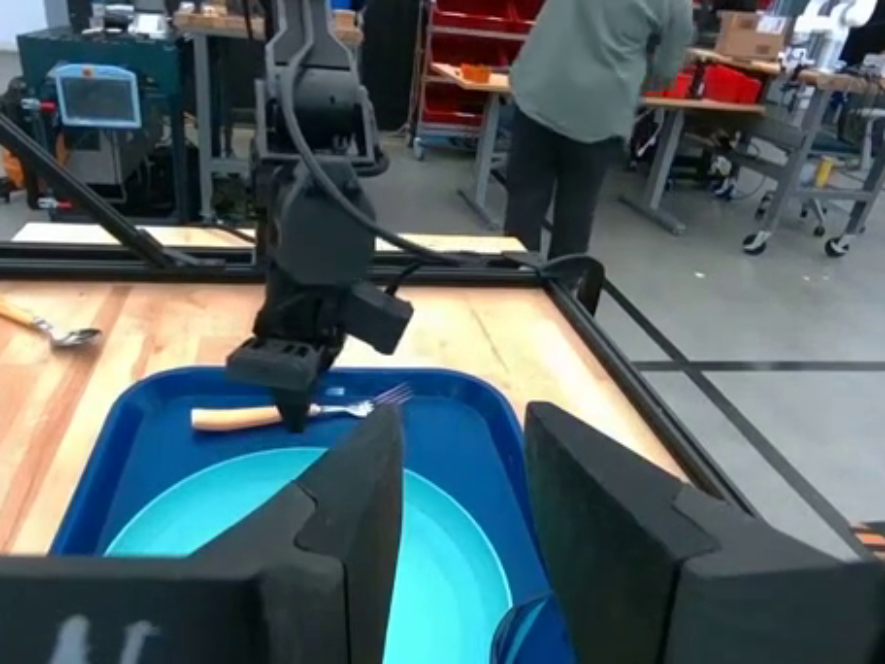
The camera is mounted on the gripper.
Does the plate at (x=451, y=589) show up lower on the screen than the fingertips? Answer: Yes.
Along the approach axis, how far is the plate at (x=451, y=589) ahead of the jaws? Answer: ~220 mm.
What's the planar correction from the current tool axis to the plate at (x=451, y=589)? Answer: 22 mm right; 251 mm down.
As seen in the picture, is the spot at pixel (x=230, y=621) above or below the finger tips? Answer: Below.
